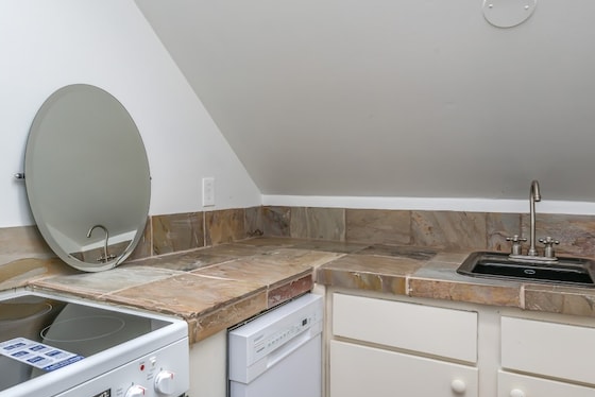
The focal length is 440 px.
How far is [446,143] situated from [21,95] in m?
1.40

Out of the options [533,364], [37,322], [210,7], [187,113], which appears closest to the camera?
[37,322]

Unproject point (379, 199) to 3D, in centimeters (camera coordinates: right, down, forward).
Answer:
(38, 0, 204)

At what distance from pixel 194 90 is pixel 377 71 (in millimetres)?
755

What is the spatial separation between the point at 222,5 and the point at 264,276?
0.89 metres

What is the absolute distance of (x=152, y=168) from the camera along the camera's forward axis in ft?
5.25

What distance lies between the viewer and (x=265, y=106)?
175 cm

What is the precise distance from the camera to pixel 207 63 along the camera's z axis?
1648 mm

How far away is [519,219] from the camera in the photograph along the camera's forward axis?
176 centimetres

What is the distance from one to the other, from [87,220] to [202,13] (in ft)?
2.58

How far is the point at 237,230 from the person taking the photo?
2094 millimetres

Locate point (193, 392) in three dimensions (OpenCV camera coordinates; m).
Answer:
(-0.24, 0.45, 1.01)

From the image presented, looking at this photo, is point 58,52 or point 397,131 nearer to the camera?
point 58,52

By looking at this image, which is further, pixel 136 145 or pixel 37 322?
pixel 136 145

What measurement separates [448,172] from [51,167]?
1422mm

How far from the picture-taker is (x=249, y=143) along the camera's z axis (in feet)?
6.47

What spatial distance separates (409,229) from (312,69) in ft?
2.80

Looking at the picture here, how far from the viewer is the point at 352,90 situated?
157cm

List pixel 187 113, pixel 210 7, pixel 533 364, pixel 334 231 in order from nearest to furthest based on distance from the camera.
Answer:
pixel 533 364, pixel 210 7, pixel 187 113, pixel 334 231

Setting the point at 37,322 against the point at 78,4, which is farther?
the point at 78,4

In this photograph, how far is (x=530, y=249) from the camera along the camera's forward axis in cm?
165

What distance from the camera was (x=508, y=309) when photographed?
1.24 meters

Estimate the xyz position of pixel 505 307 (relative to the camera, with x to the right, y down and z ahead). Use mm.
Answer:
(573, 301, 1240)
